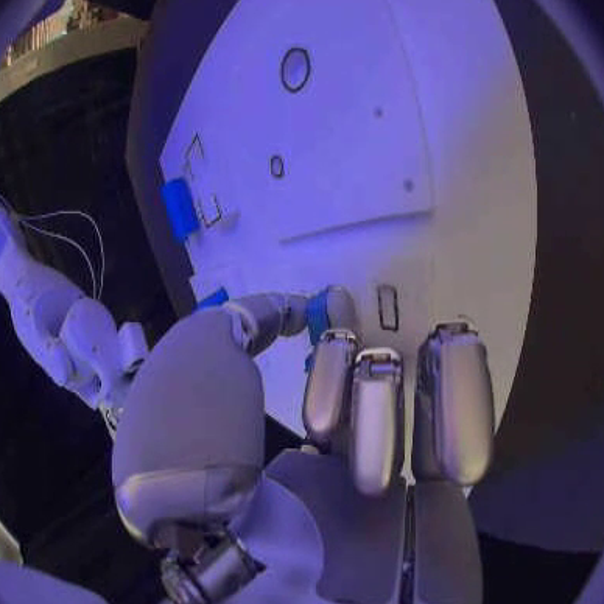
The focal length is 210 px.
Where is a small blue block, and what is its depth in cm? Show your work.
Pixel: (175, 193)
Opposite edges: (171, 179), (189, 234)
Span in the image = sqrt((189 - 171)^2 + (234 - 179)^2) = 58 px
Actual span ≈ 6.1 cm
Distance from the camera = focal length * actual span / span in the image = 210 * 6.1 / 58 = 22.1 cm
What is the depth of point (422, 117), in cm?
6.6
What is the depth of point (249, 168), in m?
0.14
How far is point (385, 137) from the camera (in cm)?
7.8
